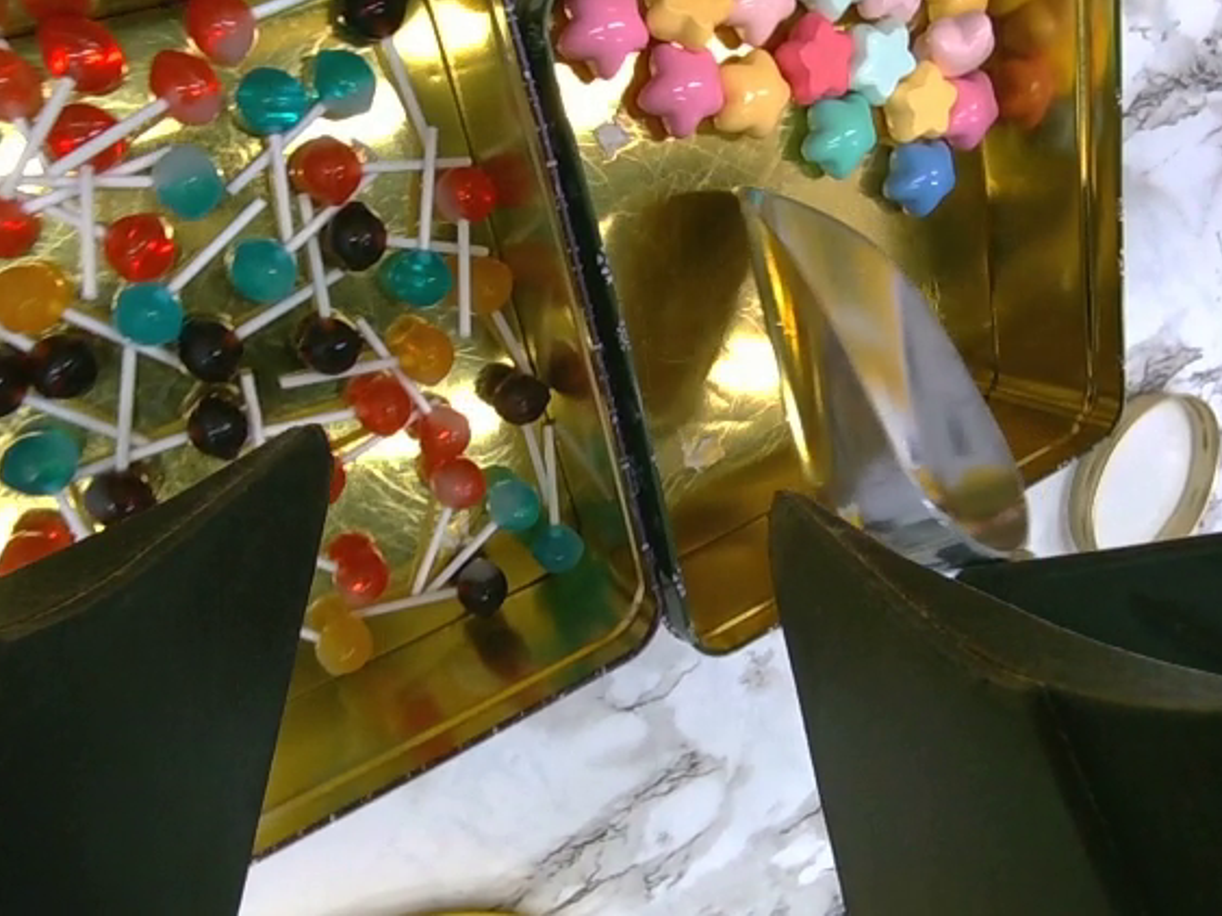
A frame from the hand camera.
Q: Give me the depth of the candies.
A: 23.1 centimeters
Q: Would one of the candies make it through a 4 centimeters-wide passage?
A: Yes
